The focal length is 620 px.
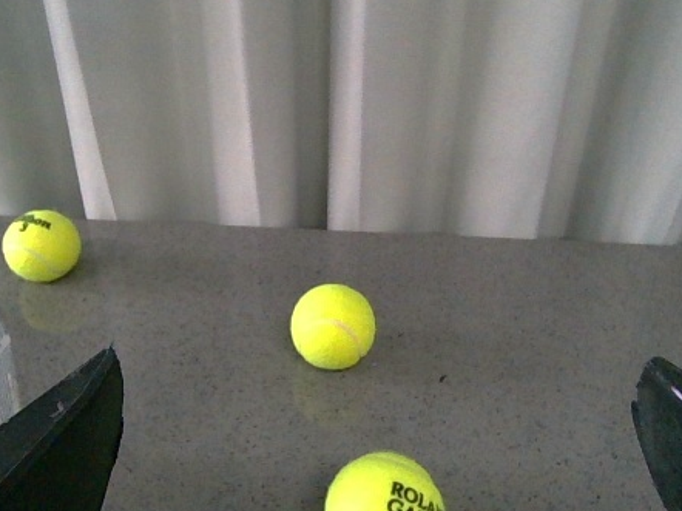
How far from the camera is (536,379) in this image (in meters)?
0.508

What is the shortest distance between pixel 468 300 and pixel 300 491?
10.68 inches

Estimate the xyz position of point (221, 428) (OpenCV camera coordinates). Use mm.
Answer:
(-87, 126, 449)

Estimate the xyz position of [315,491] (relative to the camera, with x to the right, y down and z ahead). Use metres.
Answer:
(-0.017, 0.154, 0.405)

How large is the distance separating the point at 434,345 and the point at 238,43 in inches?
13.18

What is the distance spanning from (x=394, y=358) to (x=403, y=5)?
0.325m

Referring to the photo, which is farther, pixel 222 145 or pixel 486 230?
pixel 486 230

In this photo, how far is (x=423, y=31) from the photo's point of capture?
0.597 m

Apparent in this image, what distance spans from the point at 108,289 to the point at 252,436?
0.247 metres

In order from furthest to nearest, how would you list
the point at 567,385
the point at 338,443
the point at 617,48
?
the point at 617,48
the point at 567,385
the point at 338,443

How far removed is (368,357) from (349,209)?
8.74 inches

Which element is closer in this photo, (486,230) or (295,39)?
(295,39)

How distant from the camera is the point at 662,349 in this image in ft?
1.787

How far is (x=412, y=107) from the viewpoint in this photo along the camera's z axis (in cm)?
64.1

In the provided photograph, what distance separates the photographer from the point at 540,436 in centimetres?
45.6

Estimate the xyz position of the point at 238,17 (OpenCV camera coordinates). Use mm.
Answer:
(-96, -222, 561)

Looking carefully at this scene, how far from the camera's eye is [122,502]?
39.1cm

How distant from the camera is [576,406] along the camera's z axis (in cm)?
48.2

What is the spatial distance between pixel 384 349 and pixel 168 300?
0.213 metres

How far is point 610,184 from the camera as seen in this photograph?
70.9cm

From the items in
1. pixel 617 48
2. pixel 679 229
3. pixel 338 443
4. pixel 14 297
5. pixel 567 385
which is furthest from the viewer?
pixel 679 229

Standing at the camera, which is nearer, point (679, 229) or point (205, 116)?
point (205, 116)

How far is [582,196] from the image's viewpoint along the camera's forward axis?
72.3cm
